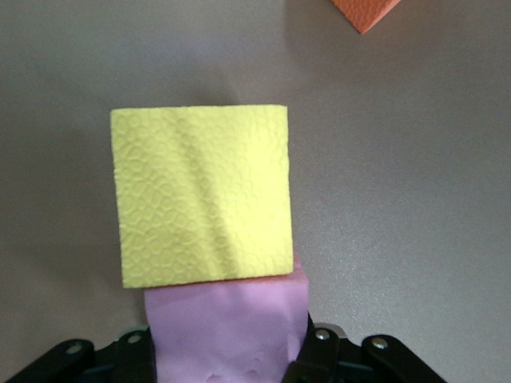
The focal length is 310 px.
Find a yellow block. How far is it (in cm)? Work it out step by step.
Pixel: (201, 171)
Edge pixels: (198, 107), (205, 280)
Span in the image = √((205 - 198)² + (280 - 107)²) = 173 px
Real span ≈ 5.8 cm
Distance from the camera = focal length · real span / span in the image = 310 · 5.8 / 173 = 10.4 cm
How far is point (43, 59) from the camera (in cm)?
16.1
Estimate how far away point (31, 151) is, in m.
0.162
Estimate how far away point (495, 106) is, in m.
0.177
